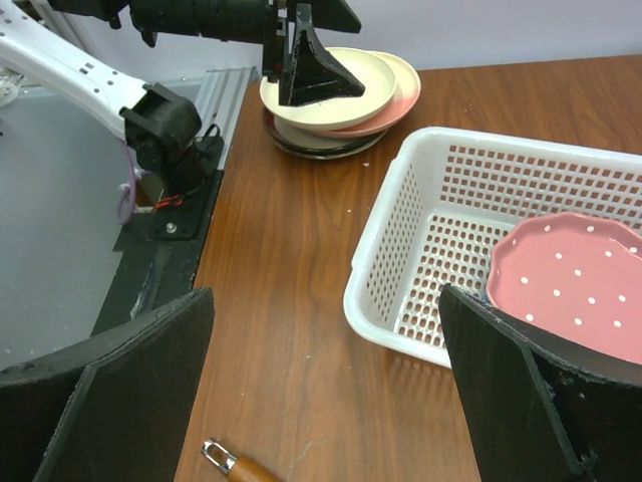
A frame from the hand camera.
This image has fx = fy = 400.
From where this photo was taken, how far away is pixel x=134, y=363? I need it in mm. Leave out the unit.
Answer:
90
Is pixel x=46, y=270 nearer the camera than pixel x=382, y=432 is? Answer yes or no.
Answer:
No
How far is pixel x=108, y=419 from me, looking through this camera? I need it in mm. Leave out the unit.
Answer:
79
Which has more distance from the camera: pixel x=119, y=281 or pixel x=243, y=27?
Answer:
pixel x=119, y=281
How far is pixel x=348, y=236 from where the picture was taken? I need it in mm. Leave out the unit.
Answer:
509
Estimate, in the real 3D scene, the distance from pixel x=348, y=236 to pixel x=382, y=432. I need it in mm. Leave out the unit.
Answer:
234
Tell me how far it is between pixel x=119, y=281 and pixel x=46, y=270. I need it in mm. Leave out the unit.
Answer:
119
